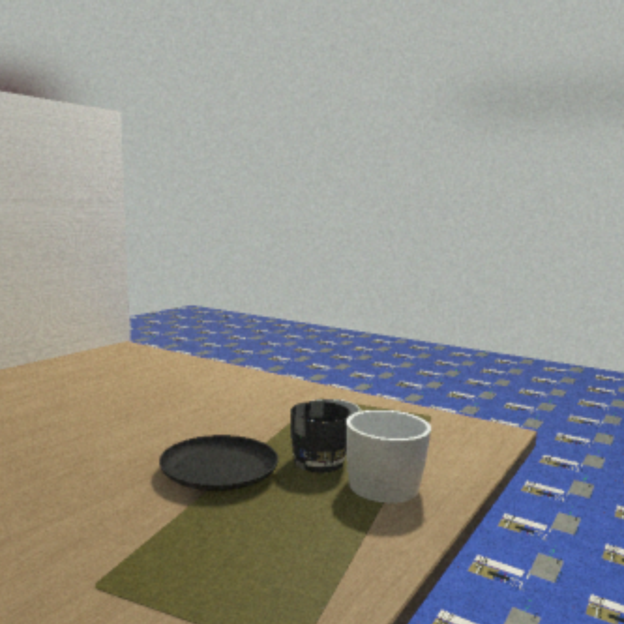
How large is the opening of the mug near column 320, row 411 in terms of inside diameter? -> 79 mm.
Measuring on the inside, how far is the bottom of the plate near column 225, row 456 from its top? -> 15 mm.
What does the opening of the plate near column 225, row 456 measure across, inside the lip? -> 147 mm.
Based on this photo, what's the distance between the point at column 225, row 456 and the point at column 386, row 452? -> 234 mm.
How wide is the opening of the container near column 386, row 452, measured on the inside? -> 91 mm.
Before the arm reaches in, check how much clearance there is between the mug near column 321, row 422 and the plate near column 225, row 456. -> 23 mm.
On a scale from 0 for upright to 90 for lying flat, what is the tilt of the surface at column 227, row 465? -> 90°.
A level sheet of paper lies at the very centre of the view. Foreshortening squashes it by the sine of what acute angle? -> 10°.
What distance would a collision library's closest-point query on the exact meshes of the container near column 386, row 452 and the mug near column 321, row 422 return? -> 11 mm.
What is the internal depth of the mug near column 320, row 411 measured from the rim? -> 71 mm.
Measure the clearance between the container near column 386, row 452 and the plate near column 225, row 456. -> 88 mm.
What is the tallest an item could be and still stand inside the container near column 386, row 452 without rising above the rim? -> 80 mm.
